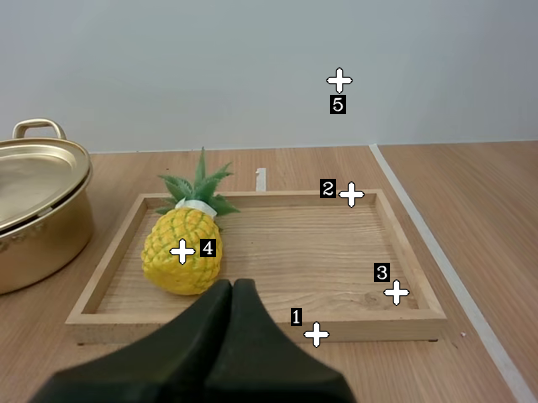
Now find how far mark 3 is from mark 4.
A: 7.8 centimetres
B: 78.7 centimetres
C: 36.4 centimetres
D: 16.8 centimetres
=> D: 16.8 centimetres
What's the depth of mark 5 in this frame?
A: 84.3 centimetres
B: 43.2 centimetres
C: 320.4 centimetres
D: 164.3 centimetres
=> B: 43.2 centimetres
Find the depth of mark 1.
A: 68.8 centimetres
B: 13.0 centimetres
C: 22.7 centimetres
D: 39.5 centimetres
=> C: 22.7 centimetres
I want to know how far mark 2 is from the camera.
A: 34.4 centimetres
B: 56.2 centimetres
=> A: 34.4 centimetres
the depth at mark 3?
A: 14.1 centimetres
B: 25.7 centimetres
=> B: 25.7 centimetres
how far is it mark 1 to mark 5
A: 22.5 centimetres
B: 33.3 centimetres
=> B: 33.3 centimetres
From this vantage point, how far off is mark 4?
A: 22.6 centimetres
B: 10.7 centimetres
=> A: 22.6 centimetres
